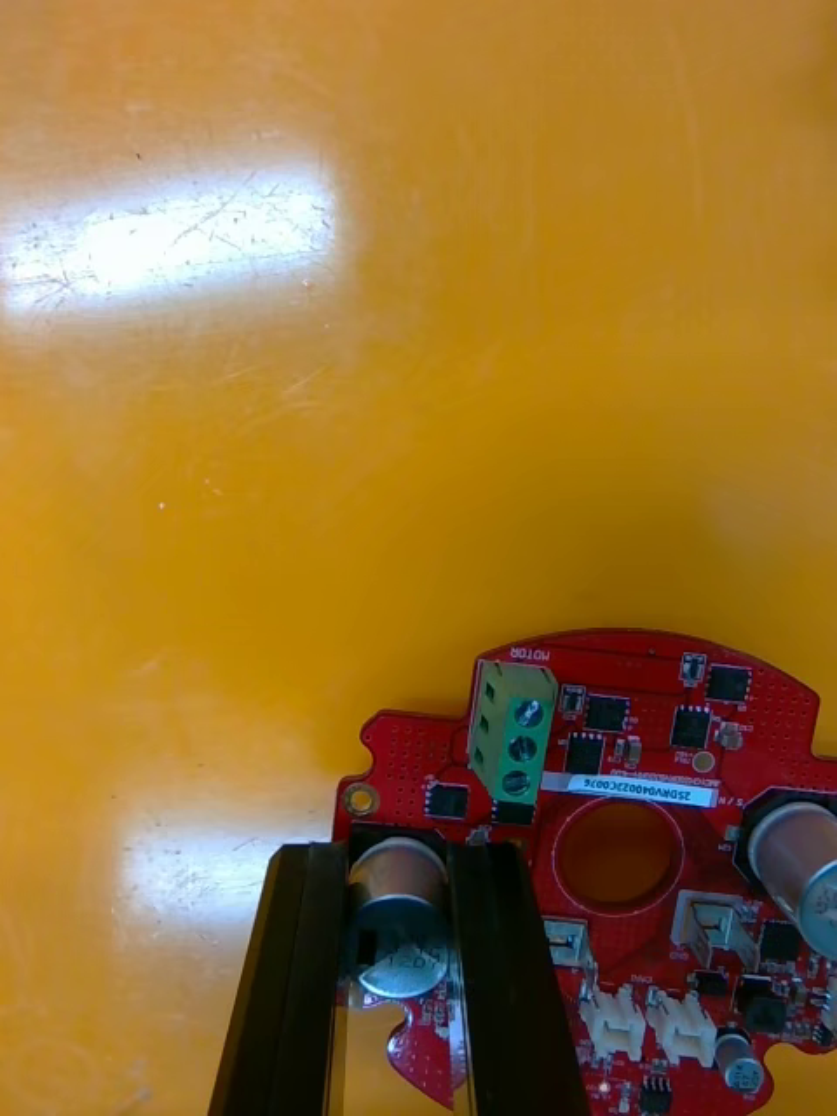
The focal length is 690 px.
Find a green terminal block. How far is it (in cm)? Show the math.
Pixel: (513, 715)
Edges: (500, 801), (520, 665)
Apparent size = √((520 − 500)² + (801 − 665)²) = 137 px
Physical size ≈ 2.1 cm
Depth = focal length × physical size ÷ apparent size = 690 × 2.1 ÷ 137 = 10.6 cm
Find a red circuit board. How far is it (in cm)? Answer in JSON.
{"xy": [775, 722], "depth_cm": 11.1}
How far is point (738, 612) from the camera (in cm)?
11.5
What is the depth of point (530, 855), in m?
0.114
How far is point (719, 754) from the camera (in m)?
0.111
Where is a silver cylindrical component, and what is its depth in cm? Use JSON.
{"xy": [733, 1055], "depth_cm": 11.5}
